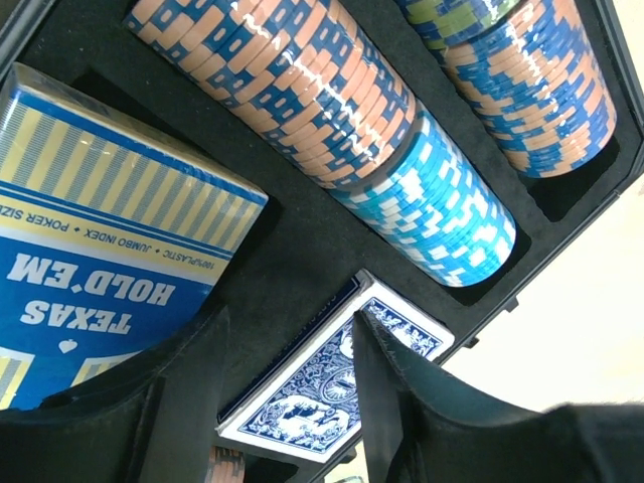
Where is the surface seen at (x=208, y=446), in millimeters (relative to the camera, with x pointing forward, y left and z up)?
(116, 31, -56)

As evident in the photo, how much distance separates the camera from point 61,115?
8.7 cm

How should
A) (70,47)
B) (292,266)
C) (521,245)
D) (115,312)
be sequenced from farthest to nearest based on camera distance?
(521,245)
(292,266)
(115,312)
(70,47)

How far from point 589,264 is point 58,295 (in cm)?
33.2

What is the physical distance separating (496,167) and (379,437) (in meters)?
0.110

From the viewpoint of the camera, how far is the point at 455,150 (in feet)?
0.453

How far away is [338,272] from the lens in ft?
0.521

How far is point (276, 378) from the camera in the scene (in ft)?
0.551

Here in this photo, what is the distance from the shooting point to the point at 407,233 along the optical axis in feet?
0.473

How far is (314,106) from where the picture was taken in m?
0.107

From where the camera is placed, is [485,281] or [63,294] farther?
[485,281]

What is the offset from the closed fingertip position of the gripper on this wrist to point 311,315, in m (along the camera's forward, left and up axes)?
(0.017, -0.007, -0.003)

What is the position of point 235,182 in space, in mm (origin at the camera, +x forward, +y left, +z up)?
(118, 24, 16)

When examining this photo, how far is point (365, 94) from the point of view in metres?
0.111

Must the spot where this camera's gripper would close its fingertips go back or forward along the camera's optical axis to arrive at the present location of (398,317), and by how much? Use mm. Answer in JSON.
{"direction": "forward", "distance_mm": 25}

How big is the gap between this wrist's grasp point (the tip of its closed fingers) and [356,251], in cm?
3.3

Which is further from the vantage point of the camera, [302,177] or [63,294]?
[302,177]

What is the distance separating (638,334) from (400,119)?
1.352ft

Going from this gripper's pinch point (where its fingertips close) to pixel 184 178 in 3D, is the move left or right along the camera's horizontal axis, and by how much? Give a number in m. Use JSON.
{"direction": "left", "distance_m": 0.024}

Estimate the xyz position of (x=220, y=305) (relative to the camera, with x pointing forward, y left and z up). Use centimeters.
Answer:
(14.1, 3.3, -2.1)

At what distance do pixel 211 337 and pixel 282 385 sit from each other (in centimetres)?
6.3

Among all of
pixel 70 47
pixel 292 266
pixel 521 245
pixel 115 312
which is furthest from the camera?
pixel 521 245

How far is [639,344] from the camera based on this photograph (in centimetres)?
41.6

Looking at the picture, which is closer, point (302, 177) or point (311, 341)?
point (302, 177)

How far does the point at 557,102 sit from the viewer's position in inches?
5.32

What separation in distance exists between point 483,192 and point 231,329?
100mm

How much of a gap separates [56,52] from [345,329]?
0.409ft
